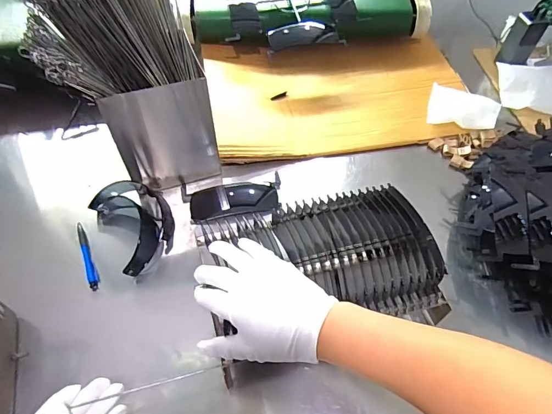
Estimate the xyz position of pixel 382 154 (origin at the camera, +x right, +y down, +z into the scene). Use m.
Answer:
(0.216, -0.108, 0.756)

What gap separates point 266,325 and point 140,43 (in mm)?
458

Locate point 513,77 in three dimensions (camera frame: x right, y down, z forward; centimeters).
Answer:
(54.7, -29.9, 84.4)

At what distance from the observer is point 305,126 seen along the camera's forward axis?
77.9 cm

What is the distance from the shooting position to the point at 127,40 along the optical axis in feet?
1.842

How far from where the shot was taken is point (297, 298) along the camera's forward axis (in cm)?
38.9

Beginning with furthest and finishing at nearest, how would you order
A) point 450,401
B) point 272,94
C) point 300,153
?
point 272,94 → point 300,153 → point 450,401

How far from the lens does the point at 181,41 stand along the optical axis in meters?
0.632

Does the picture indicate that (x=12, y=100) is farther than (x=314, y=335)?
Yes

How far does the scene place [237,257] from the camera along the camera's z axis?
0.442m

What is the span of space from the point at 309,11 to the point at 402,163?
41.0cm

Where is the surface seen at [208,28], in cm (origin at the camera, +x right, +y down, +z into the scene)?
(-15.0, -40.1, 84.8)

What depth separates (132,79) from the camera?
59.0 centimetres

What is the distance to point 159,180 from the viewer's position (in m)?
0.662

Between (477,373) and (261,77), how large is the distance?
0.723m

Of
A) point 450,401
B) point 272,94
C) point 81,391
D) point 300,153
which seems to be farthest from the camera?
point 272,94

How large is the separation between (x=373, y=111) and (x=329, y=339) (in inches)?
22.93

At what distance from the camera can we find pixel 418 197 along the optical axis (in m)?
0.738

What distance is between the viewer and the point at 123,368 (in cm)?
48.3

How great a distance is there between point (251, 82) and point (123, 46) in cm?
31.2

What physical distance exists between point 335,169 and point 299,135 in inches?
4.02

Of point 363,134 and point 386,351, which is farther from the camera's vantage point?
point 363,134

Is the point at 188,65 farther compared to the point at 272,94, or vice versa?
the point at 272,94
